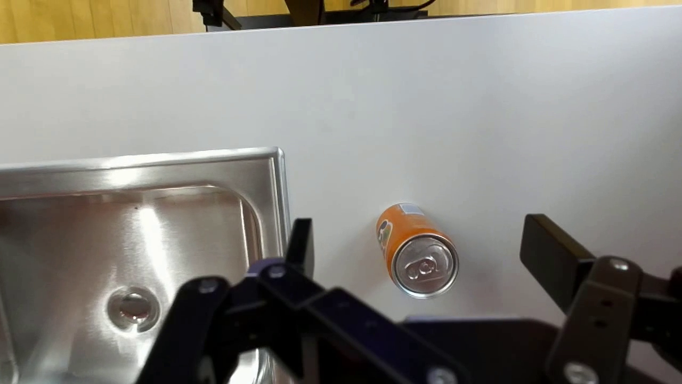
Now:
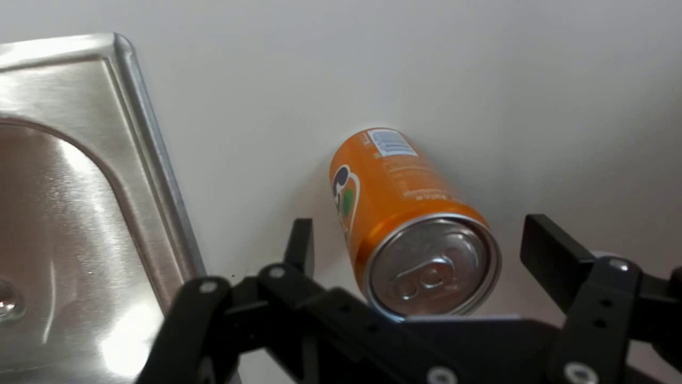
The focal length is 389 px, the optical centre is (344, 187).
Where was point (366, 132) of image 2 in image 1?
[398, 204]
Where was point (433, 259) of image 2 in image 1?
[425, 257]
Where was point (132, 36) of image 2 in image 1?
[284, 148]
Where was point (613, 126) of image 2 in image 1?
[552, 213]
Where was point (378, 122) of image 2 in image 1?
[405, 200]
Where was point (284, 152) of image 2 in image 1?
[351, 213]
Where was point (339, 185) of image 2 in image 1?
[381, 230]
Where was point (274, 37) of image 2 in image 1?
[352, 152]
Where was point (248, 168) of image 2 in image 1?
[330, 221]
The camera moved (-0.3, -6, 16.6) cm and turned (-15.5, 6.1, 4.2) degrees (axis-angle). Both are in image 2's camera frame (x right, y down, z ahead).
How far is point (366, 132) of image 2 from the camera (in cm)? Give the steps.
Same point in image 1: (398, 204)
Lens distortion: small
Without the rotation = (398, 204) rotated by (15.5, -6.1, -4.2) degrees = (354, 95)
Parallax in y = 95 - 132 = -37 px
Pixels from centre = 95 - 187 = -92 px
Depth = (focal length * move down - pixels from centre * move ahead) / parallax = (389 * (-6) - (-92) * 16.6) / (-37) = (-2334 - (-1527.2)) / (-37) = -806.8 / (-37) = 21.8 cm
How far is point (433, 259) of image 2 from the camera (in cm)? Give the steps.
Same point in image 1: (425, 257)
Lens distortion: small
Without the rotation = (425, 257) rotated by (15.5, -6.1, -4.2) degrees = (383, 146)
Parallax in y = 146 - 259 = -113 px
Pixels from centre = 146 - 187 = -41 px
Depth = (focal length * move down - pixels from centre * move ahead) / parallax = (389 * (-6) - (-41) * 16.6) / (-113) = (-2334 - (-680.6)) / (-113) = -1653.4 / (-113) = 14.6 cm
